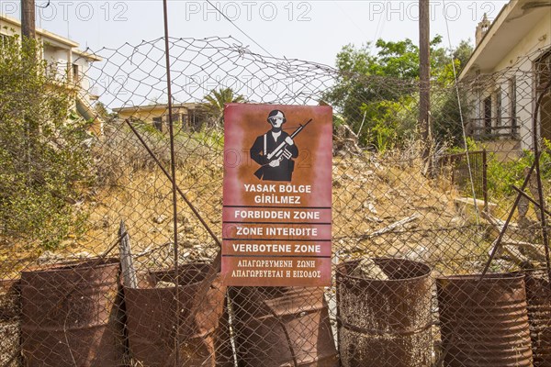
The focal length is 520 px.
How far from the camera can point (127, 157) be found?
287 inches

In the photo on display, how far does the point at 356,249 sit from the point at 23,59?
5.30 meters

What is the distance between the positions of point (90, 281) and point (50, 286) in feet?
0.80

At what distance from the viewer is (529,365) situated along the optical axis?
138 inches

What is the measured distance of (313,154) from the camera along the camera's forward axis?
323 cm

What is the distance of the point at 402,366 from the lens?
11.4ft

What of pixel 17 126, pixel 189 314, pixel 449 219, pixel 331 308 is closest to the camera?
pixel 189 314

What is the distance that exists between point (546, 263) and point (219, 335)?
2296 millimetres

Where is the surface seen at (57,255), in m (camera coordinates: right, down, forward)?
(-2.83, 0.93, 6.77)

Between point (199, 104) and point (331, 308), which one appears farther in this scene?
point (331, 308)

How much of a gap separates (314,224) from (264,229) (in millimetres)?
306

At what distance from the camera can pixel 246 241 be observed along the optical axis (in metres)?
3.16

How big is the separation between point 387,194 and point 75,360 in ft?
21.5

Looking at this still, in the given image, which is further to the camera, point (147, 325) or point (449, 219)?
point (449, 219)

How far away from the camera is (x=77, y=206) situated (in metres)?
7.85

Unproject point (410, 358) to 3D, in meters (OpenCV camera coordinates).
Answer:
(0.90, 1.17, 3.48)

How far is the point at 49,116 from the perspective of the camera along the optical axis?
695 cm

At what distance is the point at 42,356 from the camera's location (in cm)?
330

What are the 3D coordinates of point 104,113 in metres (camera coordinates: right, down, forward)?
(-1.14, -0.47, 3.48)

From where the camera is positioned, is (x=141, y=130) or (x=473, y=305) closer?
(x=473, y=305)

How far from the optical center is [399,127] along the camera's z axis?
36.7 feet

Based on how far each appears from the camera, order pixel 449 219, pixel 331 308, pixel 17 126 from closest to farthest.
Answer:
pixel 331 308
pixel 17 126
pixel 449 219

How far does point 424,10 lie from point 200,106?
9753 millimetres
